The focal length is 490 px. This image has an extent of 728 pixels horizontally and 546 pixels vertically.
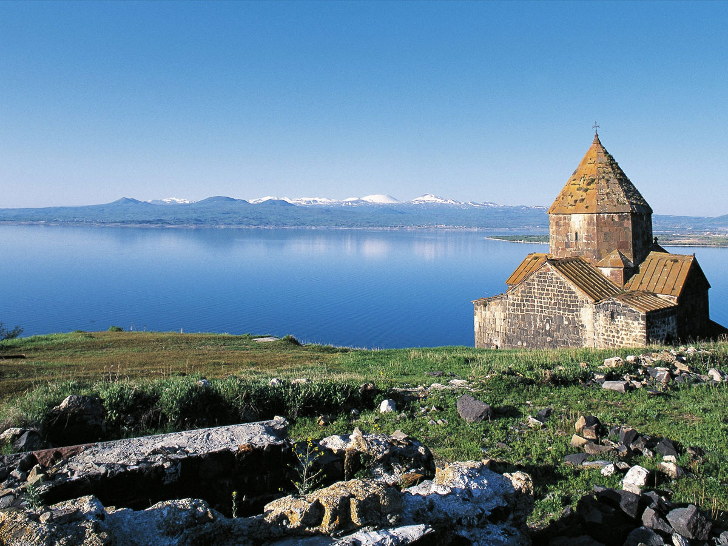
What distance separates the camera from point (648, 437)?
5.71 meters

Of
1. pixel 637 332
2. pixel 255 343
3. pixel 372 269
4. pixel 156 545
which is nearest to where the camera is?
pixel 156 545

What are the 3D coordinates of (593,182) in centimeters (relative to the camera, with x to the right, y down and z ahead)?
(753, -296, 1614)

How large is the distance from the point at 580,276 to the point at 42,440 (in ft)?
45.8

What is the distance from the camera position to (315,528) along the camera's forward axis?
3.21m

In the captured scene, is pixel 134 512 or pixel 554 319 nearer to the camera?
pixel 134 512

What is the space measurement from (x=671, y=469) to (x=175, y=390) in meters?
6.09

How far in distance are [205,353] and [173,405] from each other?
10.9 meters

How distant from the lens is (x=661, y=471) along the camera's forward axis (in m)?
5.04

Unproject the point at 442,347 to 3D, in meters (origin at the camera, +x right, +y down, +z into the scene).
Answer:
(2.66, 2.54, 16.64)

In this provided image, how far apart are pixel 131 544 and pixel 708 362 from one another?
1064cm

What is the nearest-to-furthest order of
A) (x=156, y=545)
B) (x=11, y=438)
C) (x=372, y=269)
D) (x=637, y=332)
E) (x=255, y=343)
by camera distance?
(x=156, y=545), (x=11, y=438), (x=637, y=332), (x=255, y=343), (x=372, y=269)

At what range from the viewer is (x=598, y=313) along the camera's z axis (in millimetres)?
14125

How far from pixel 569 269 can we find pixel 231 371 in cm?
1039

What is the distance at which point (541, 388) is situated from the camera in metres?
8.33

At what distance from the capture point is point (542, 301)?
1538cm

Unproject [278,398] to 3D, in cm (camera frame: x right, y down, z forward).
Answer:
(-128, 188, 733)

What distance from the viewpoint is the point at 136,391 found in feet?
23.0

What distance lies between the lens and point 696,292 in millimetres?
15375

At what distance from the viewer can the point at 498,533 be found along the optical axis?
11.7ft

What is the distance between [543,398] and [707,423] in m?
2.14

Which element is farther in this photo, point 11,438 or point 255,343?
point 255,343

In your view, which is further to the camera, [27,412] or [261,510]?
[27,412]
